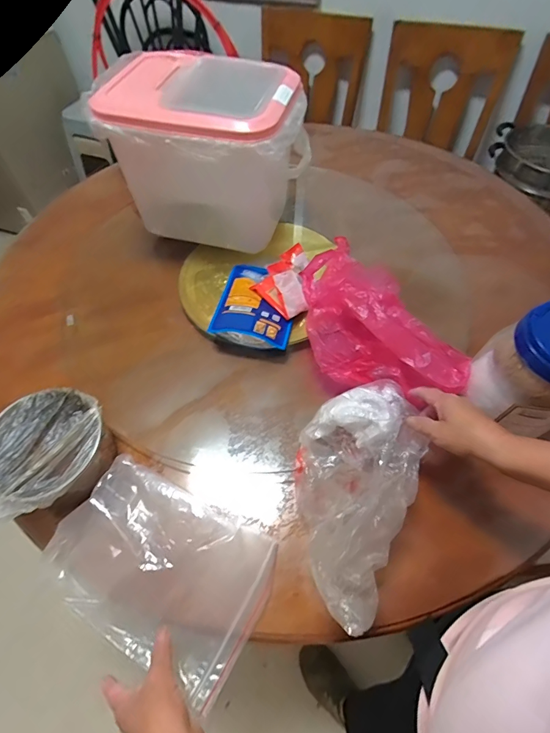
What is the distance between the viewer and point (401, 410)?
0.535 meters

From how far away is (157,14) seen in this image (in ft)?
4.050

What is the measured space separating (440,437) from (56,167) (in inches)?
76.04

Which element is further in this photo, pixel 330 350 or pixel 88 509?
pixel 330 350

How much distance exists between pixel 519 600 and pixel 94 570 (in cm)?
46.9

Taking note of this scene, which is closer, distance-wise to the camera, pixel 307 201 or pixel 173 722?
pixel 173 722

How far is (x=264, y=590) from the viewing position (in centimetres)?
48.3

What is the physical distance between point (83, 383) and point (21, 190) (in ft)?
4.937

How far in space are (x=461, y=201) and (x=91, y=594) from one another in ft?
3.342

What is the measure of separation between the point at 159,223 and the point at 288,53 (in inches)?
38.90

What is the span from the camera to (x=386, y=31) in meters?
1.139

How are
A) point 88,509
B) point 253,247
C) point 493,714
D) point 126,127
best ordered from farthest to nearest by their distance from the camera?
point 253,247 → point 126,127 → point 88,509 → point 493,714

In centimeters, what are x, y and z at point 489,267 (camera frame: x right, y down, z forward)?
(45.6, -21.0, 81.8)

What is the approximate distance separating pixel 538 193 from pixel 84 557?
1.430 meters

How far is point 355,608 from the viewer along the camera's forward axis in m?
0.392

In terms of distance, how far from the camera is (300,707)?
3.120 ft

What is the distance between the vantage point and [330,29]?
1.176 m

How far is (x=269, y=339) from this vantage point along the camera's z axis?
62.8 centimetres

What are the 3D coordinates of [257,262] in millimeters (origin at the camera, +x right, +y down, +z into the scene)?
(-34, -205, 757)

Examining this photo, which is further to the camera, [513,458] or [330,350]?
[330,350]

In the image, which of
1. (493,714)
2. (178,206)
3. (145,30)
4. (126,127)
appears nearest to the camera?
(493,714)

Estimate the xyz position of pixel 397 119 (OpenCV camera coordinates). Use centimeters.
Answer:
(42.8, -86.3, 134.4)

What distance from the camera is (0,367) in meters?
0.655
